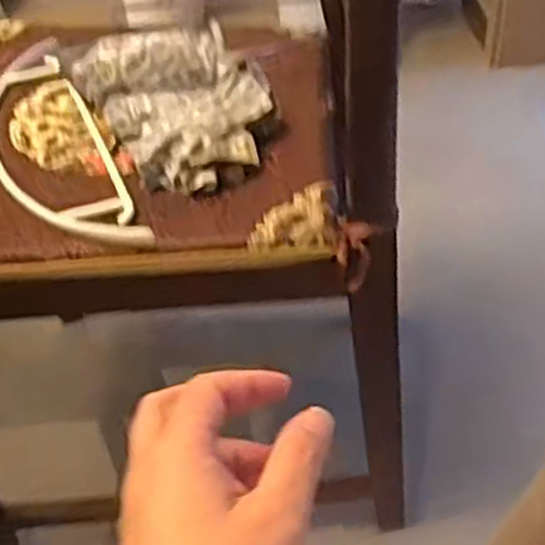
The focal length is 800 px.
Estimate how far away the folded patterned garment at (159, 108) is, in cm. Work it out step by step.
Edge pixels: (104, 36), (216, 192)
Real size ≈ 18.1 cm
Size in the image = √((216 - 104)² + (192 - 36)²) = 192 px
Distance = focal length · real size / size in the image = 800 · 18.1 / 192 = 75.4 cm
